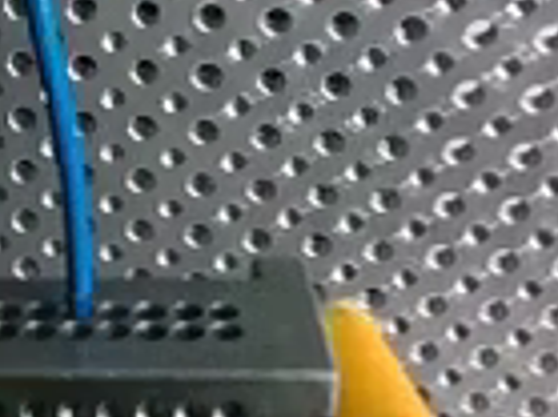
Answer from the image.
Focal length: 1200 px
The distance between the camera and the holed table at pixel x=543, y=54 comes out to 38 centimetres.
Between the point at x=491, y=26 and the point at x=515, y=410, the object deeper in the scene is the point at x=515, y=410.
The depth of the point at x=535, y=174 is 40 centimetres.
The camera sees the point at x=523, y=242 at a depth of 41 centimetres.
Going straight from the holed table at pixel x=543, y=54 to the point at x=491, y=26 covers 2 centimetres.
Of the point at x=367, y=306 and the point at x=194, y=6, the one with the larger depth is the point at x=367, y=306.
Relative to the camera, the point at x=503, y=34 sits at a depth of 37 centimetres.
